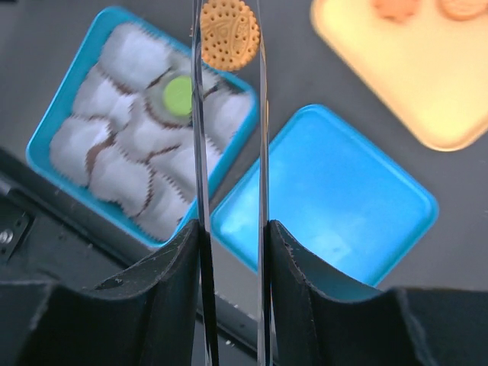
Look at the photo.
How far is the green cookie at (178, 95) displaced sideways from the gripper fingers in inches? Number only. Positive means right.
-2.6

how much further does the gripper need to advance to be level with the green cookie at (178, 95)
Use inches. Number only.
7.8

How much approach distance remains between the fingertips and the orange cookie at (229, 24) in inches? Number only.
2.9

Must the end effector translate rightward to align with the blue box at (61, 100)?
Nope

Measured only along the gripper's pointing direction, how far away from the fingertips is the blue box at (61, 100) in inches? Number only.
7.3

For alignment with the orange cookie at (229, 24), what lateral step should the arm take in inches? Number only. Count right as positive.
-0.1

